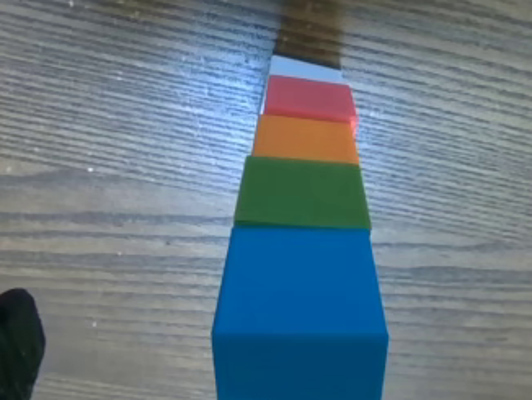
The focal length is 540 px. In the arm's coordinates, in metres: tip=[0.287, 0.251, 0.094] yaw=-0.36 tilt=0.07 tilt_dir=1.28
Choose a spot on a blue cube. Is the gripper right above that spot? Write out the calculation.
Blue cube: at (301, 322)
Where the gripper would land: (293, 319)
Gap right in the image ≈ 0.001 m
Gap up in the image ≈ 0.008 m
Image right, in the arm's axes = (cos(yaw), sin(yaw)) = (cos(-0.36), sin(-0.36)) = (0.936, -0.352)
Image up, in the arm's axes = (-sin(yaw), cos(yaw)) = (0.352, 0.936)
Move = gap right * image right + gap up * image up = 0.001 * (0.936, -0.352) + 0.008 * (0.352, 0.936) = (0.004, 0.007) m
New position = tip + move = (0.287, 0.251) + (0.004, 0.007) = (0.291, 0.258) m
Length of the move = sqrt(0.004^2 + 0.007^2) = 0.008 m
Lined up (within 0.02 m)? 0.008 < 0.02, so yes
